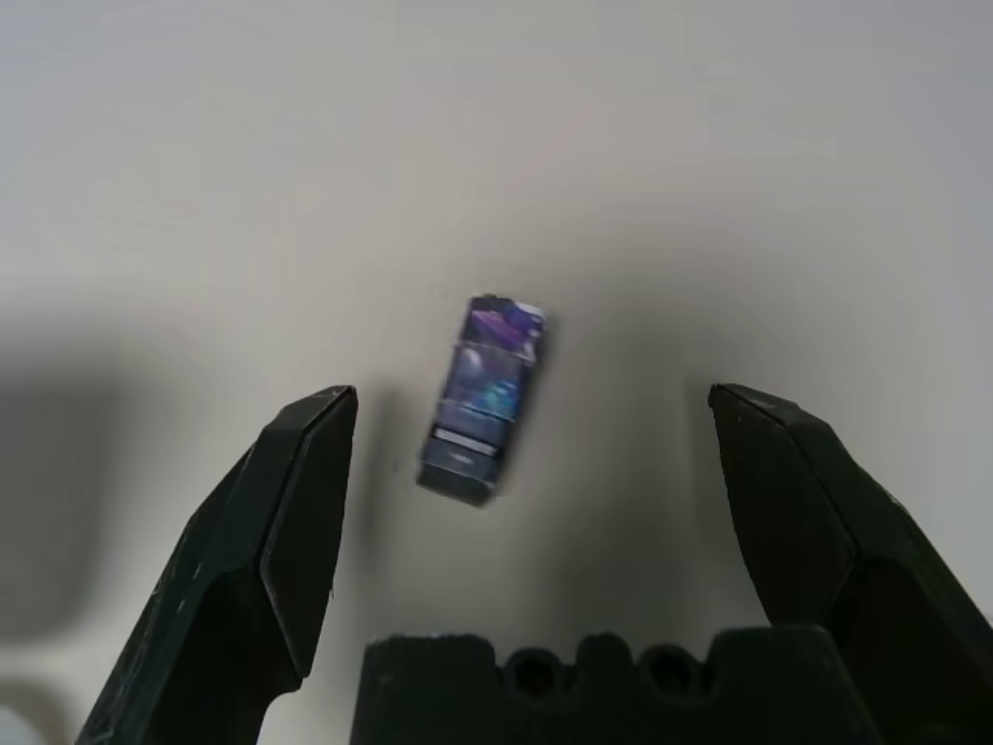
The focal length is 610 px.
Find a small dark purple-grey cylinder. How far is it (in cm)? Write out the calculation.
Position in the image: (483, 402)
Endpoints: (453, 499), (516, 301)
Apparent span = √((516 - 453)² + (499 - 301)²) = 208 px
Actual span ≈ 4.6 cm
Depth = focal length × actual span / apparent span = 610 × 4.6 / 208 = 13.5 cm
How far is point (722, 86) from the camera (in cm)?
16.5
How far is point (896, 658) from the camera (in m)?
0.073
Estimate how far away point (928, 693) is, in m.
0.068
